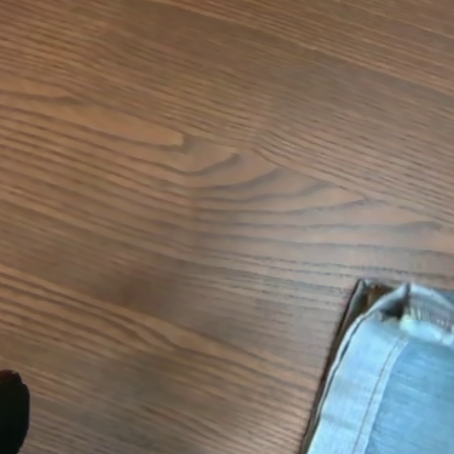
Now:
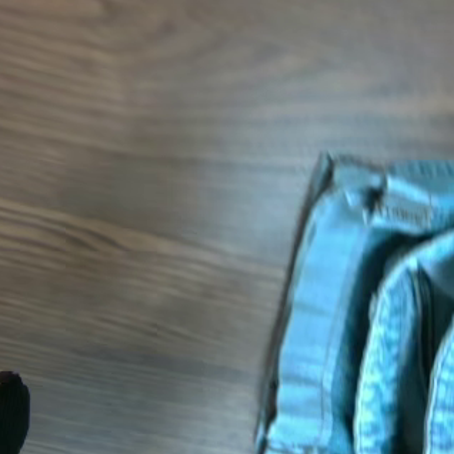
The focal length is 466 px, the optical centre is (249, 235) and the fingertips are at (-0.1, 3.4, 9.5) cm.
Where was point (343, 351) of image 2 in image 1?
out of view
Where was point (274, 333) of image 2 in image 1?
[302, 440]
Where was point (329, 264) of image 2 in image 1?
[359, 379]
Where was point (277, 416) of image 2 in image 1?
out of view
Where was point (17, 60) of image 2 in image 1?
[107, 176]
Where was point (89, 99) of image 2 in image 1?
[161, 212]
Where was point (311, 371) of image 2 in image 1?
out of view
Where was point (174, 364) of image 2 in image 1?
out of view
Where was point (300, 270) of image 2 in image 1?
[331, 383]
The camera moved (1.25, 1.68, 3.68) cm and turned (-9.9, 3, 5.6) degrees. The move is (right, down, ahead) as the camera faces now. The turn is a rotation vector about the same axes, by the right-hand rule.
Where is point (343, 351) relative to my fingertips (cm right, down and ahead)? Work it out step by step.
In image 1: out of view, so can't triangulate
Depth by eye ≈ 28.0 cm
Right of the camera = (x - centre x) · depth / focal length = (343 - 249) · 28.0 / 466 = 5.6 cm
Down from the camera = (y - centre y) · depth / focal length = (351 - 235) · 28.0 / 466 = 7.0 cm
From the fingertips = (right, down, depth) - fingertips = (5.6, 7.0, 28.0) - (-0.1, 3.4, 9.5) = (5.7, 3.6, 18.5) cm
Between the fingers? no
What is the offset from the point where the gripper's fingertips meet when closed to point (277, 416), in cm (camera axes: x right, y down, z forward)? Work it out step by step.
In image 1: out of view, so can't triangulate
Depth by eye ≈ 27.7 cm
Right of the camera = (x - centre x) · depth / focal length = (277 - 249) · 27.7 / 466 = 1.7 cm
Down from the camera = (y - centre y) · depth / focal length = (416 - 235) · 27.7 / 466 = 10.8 cm
From the fingertips = (right, down, depth) - fingertips = (1.7, 10.8, 27.7) - (-0.1, 3.4, 9.5) = (1.8, 7.4, 18.2) cm
Between the fingers? no
